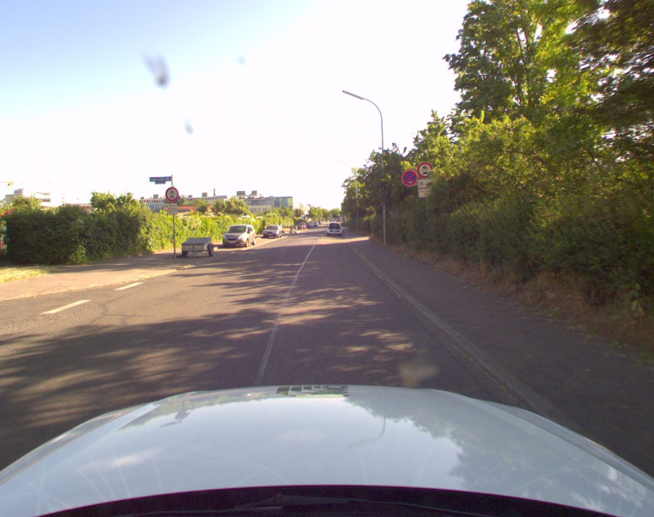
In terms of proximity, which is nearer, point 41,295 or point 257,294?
point 257,294

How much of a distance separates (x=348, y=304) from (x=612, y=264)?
400 centimetres

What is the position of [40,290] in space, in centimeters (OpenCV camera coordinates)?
(-735, 80, 1096)

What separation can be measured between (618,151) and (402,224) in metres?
14.3

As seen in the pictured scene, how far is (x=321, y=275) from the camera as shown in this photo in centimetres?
1222

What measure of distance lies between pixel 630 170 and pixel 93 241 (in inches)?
703

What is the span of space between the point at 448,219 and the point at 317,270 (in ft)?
13.6

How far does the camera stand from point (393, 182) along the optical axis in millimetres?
22637

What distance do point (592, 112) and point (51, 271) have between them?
605 inches

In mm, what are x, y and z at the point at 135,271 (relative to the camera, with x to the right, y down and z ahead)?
(-6414, 404, 14391)

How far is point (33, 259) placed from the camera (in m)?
16.5

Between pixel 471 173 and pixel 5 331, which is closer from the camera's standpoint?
pixel 5 331

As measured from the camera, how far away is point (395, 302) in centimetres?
827

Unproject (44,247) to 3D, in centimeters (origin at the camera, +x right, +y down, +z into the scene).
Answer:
(-1100, -44, 1647)

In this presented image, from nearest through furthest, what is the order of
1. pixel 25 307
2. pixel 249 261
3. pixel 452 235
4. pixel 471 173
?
pixel 25 307 < pixel 452 235 < pixel 471 173 < pixel 249 261

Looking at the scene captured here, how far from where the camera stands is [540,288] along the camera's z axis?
747 centimetres

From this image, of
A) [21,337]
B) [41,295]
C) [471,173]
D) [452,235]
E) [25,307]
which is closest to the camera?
[21,337]

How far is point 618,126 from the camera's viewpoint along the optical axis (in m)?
5.09

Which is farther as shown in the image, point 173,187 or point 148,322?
point 173,187

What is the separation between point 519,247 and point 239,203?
4990 centimetres

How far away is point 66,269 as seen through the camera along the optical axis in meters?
14.7

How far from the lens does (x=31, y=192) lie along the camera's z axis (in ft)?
118

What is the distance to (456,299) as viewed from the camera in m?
8.03
